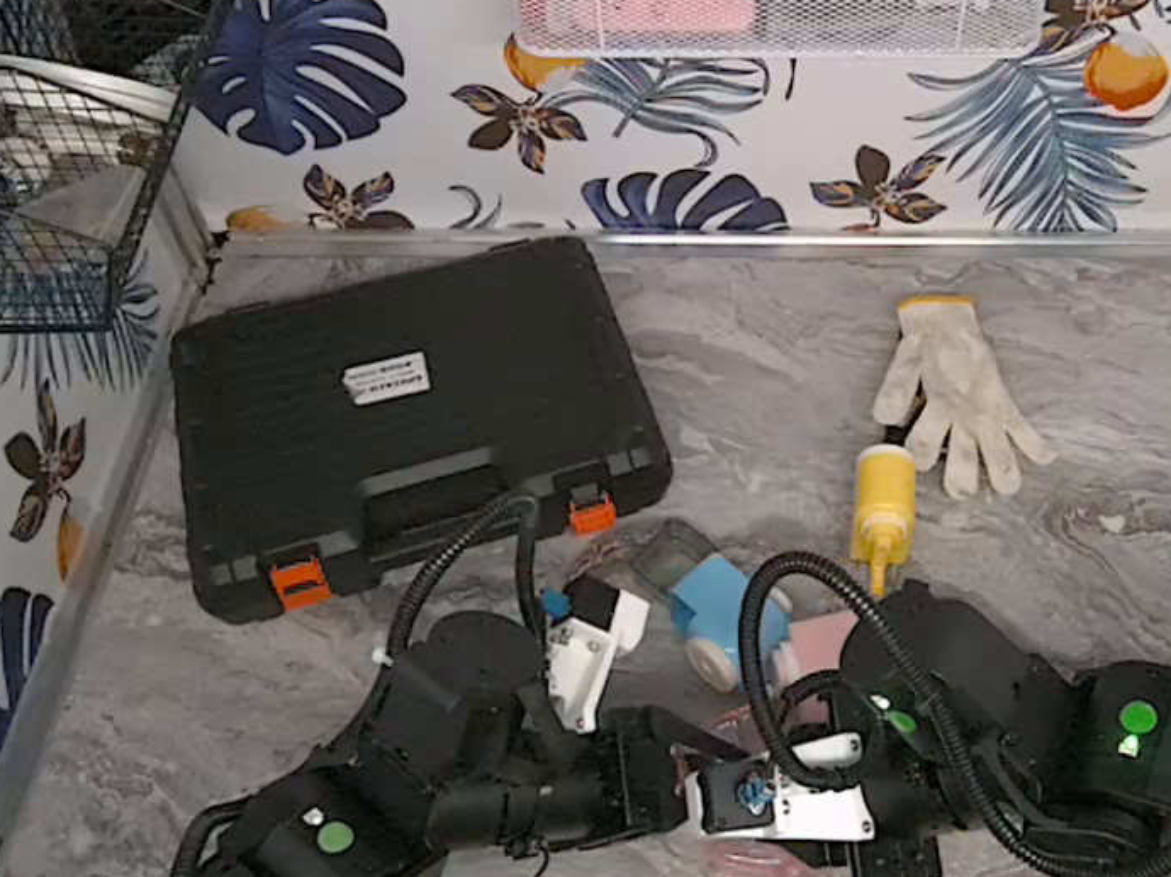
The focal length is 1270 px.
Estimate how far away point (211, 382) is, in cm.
105.2
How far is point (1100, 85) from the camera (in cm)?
114.0
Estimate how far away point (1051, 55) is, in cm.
110.8
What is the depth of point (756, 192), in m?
1.25
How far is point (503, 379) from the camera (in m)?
1.04
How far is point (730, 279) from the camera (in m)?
1.22
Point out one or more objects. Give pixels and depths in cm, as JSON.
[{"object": "yellow pencil sharpener", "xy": [885, 521], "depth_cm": 95.8}, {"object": "white knit work glove", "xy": [968, 413], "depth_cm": 108.2}, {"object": "black plastic tool case", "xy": [335, 430], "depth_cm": 101.5}, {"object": "black wire basket", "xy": [7, 153], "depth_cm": 84.4}]
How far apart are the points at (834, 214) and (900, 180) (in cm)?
7.6
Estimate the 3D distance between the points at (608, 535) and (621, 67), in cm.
42.0
